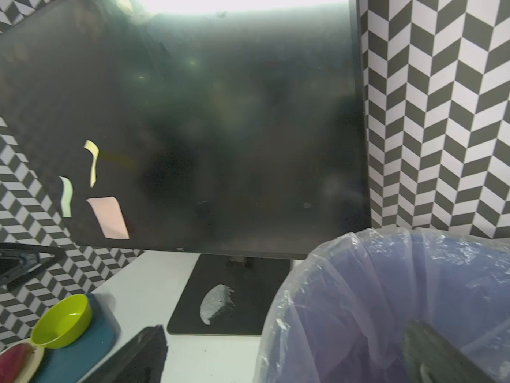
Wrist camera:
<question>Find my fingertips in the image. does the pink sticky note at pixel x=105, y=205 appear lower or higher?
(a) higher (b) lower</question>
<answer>(a) higher</answer>
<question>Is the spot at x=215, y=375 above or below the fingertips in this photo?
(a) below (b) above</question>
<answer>(a) below</answer>
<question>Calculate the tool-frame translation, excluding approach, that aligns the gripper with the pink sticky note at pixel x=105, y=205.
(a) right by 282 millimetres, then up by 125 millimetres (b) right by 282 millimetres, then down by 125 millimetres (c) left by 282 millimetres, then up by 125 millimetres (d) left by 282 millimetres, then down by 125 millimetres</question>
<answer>(d) left by 282 millimetres, then down by 125 millimetres</answer>
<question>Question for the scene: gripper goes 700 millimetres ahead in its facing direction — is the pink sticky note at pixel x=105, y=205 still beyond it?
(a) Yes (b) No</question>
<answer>(b) No</answer>
